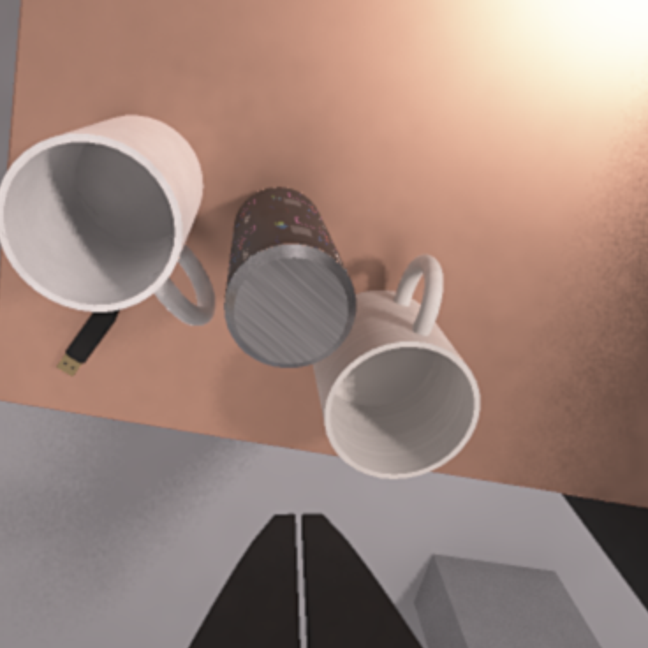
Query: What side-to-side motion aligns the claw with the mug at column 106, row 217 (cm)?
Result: 10.4 centimeters to the left
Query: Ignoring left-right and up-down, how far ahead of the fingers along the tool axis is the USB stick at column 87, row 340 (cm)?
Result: Approx. 23.7 centimeters
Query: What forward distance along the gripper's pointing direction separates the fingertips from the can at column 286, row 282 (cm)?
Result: Approx. 11.5 centimeters
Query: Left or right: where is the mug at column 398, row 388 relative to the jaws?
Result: Right
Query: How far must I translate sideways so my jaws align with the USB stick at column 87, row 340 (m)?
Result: 0.122 meters to the left
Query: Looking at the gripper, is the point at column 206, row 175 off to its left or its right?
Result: Left
